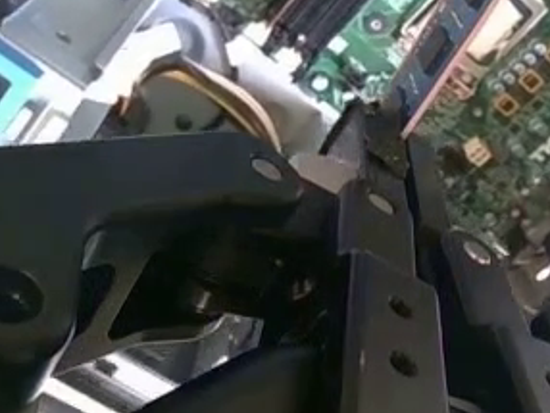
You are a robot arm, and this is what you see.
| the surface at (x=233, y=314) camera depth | 11.0 centimetres |
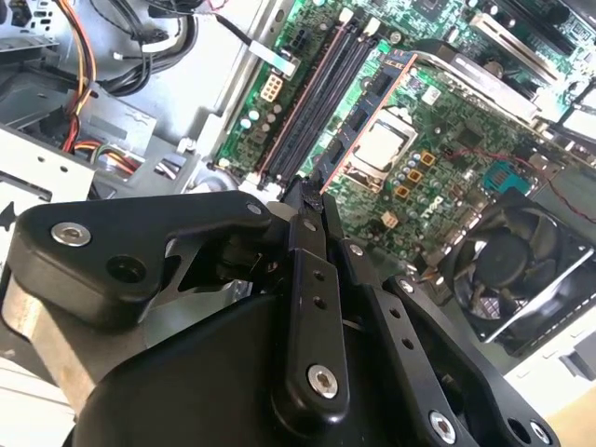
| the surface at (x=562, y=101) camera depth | 31.1 centimetres |
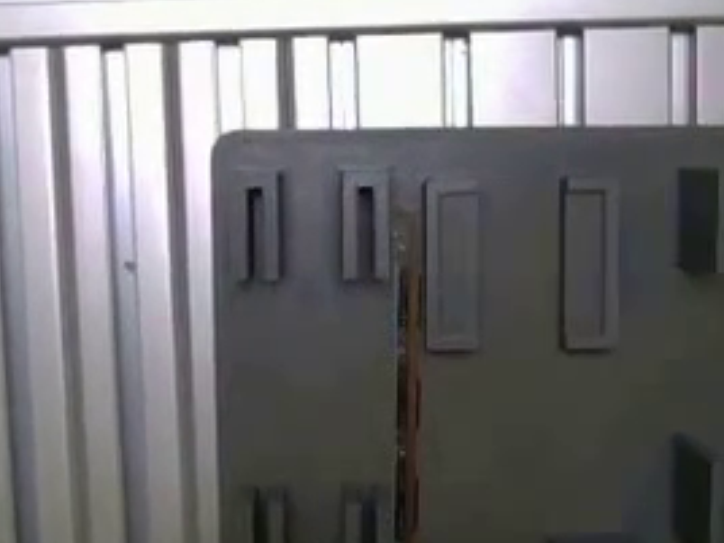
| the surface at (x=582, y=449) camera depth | 37.6 centimetres |
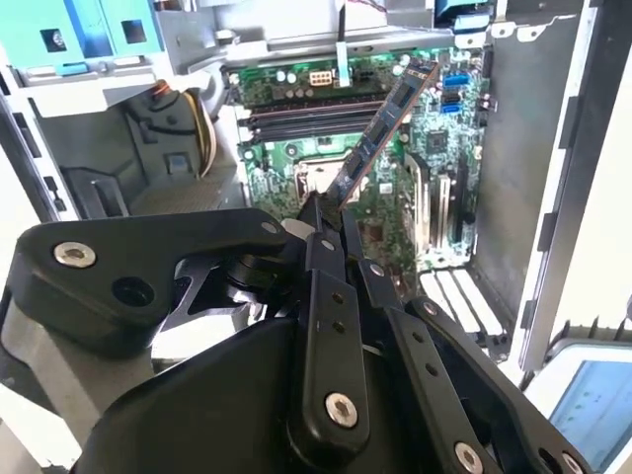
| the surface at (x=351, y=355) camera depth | 7.6 centimetres |
